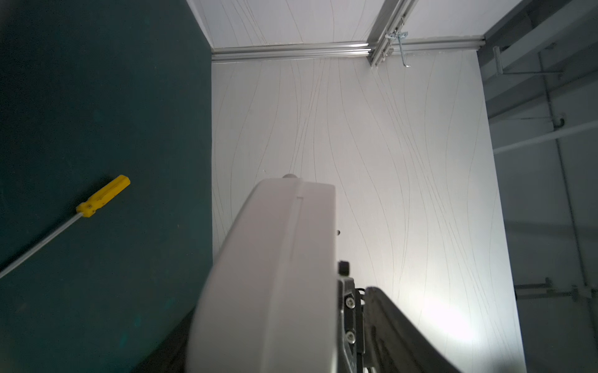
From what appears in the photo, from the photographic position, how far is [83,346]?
232 millimetres

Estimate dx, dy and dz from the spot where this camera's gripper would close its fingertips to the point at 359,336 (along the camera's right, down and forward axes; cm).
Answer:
(4.1, 4.5, 4.1)

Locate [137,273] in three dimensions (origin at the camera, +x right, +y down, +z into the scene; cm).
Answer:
(-24.0, 13.0, 31.5)

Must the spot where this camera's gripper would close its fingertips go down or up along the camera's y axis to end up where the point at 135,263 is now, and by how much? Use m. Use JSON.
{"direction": "down", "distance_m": 0.064}

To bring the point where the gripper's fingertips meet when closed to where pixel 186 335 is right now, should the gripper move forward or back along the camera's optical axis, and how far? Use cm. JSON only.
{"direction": "back", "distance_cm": 3.4}

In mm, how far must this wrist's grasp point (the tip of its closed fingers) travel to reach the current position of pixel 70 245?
273

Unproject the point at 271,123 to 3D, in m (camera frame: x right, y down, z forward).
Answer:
(-0.080, -0.173, 0.670)

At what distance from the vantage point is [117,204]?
283 mm

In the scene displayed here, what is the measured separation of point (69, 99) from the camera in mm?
226

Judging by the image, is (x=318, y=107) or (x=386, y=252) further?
(x=318, y=107)

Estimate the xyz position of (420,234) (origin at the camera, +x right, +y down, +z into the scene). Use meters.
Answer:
(0.367, 0.147, 0.621)

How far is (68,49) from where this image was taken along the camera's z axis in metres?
0.226

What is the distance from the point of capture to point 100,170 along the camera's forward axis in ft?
0.850

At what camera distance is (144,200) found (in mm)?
335

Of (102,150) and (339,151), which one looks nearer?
(102,150)

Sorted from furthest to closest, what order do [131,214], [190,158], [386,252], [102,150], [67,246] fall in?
[386,252]
[190,158]
[131,214]
[102,150]
[67,246]

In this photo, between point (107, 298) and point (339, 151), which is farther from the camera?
point (339, 151)

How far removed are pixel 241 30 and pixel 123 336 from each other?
706 millimetres

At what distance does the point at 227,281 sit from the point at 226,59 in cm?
76.5

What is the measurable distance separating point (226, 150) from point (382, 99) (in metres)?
0.521

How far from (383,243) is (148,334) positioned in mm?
573

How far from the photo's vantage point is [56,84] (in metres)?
0.214

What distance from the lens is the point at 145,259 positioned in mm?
332

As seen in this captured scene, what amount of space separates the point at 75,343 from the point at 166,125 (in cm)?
31.5

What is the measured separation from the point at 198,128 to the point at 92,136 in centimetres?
29.5

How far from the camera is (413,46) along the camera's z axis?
66.7 centimetres

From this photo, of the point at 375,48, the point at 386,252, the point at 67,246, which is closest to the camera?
the point at 67,246
